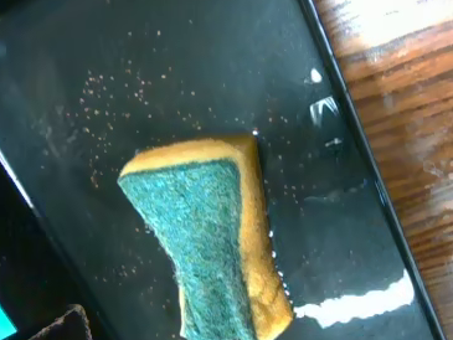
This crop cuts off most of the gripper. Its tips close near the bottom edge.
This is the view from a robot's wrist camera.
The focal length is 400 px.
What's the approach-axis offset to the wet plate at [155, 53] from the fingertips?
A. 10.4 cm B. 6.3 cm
A

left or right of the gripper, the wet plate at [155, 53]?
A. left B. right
A

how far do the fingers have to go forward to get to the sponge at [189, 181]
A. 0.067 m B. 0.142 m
A

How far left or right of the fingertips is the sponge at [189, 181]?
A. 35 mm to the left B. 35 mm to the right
A

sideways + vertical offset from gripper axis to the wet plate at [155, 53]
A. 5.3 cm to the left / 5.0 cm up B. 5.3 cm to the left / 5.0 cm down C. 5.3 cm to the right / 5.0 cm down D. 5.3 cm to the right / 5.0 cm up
A

